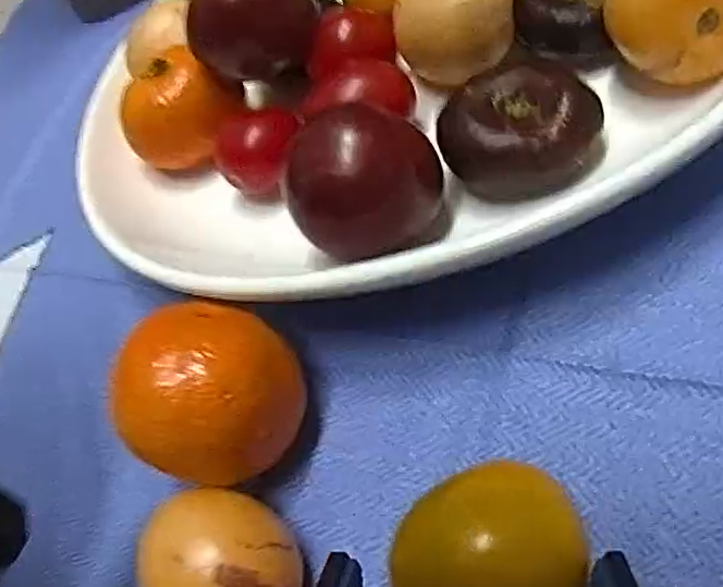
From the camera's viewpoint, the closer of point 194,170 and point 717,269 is point 717,269.
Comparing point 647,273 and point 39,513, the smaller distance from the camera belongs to point 647,273.
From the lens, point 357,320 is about 183 millimetres away.
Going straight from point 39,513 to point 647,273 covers 206 millimetres.
